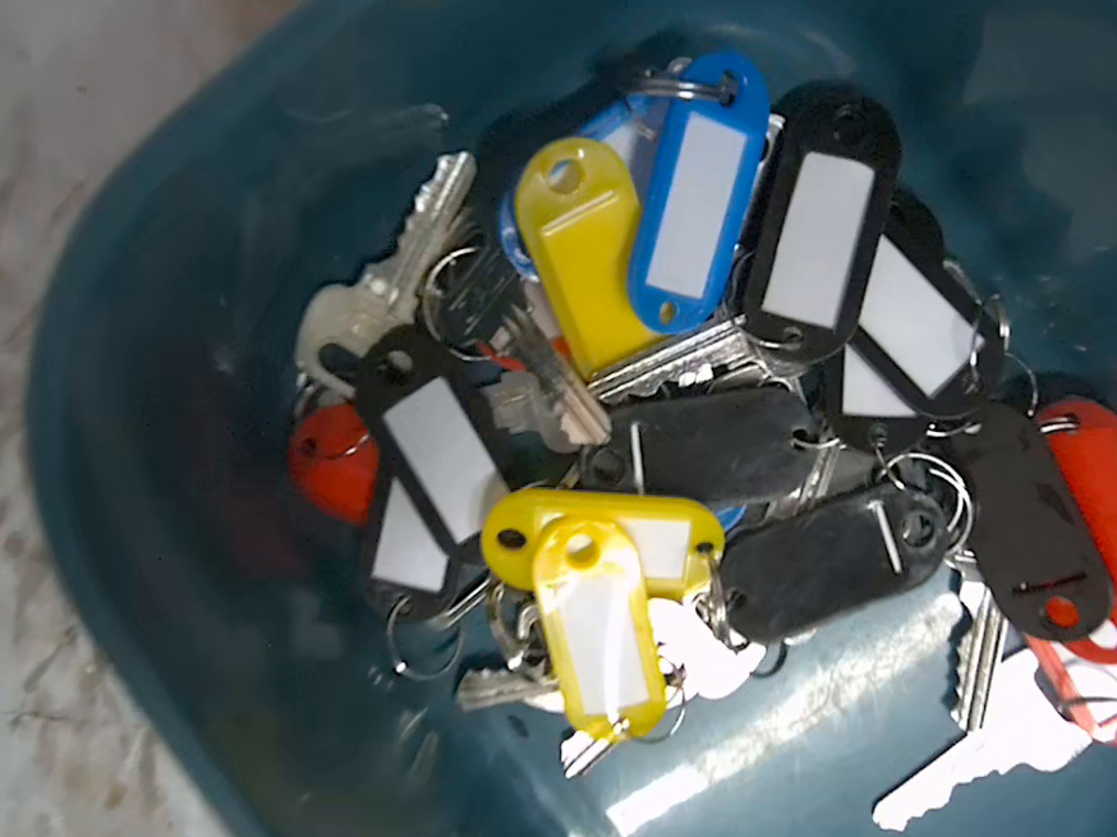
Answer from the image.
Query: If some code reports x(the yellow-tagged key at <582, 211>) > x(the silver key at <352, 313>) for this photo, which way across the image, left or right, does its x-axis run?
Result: right
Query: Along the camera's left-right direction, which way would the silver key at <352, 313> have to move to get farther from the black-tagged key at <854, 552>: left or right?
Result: left
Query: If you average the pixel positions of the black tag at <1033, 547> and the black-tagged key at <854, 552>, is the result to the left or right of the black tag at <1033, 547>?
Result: left
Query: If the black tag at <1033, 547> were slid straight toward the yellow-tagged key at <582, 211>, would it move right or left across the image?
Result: left
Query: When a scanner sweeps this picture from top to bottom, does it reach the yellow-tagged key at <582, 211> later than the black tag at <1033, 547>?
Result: no
